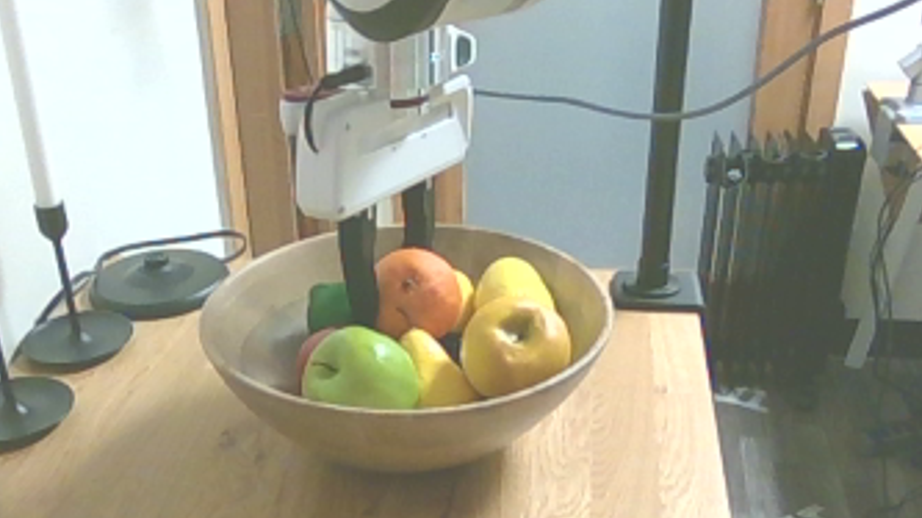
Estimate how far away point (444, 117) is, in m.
0.840
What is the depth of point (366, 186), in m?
0.765
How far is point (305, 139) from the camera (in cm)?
72.6
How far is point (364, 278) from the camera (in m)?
0.810
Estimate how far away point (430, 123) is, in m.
0.823
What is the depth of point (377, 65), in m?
0.745
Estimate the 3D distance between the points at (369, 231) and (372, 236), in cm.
0.6
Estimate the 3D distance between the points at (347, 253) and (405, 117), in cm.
10.7
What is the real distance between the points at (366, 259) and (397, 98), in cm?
11.6
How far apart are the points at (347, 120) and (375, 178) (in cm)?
5.8
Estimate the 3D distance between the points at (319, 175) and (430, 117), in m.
0.138
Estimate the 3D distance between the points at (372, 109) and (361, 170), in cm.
4.2
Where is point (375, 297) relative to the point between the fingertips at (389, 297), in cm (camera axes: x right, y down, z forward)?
-1.3, 0.3, -4.3
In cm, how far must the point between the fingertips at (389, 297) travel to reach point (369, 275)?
6.0
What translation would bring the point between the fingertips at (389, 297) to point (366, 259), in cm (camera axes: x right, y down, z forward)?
-1.9, -2.5, -6.5
